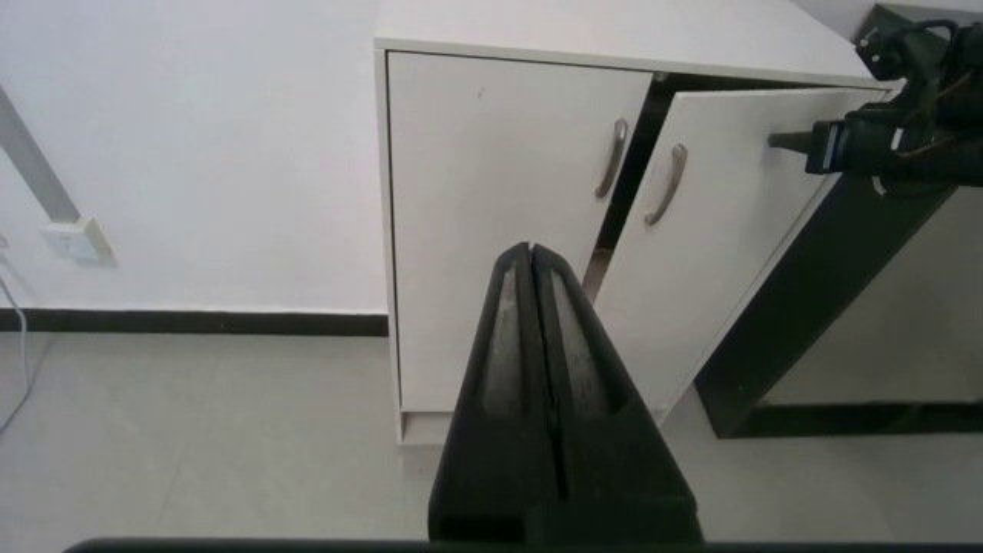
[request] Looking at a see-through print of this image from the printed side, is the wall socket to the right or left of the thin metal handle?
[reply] Left.
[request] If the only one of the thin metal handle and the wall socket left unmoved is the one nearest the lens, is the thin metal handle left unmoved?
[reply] Yes.
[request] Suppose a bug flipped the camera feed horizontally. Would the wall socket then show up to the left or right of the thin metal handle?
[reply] Right.
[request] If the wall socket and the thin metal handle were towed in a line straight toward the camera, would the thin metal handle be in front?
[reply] Yes.
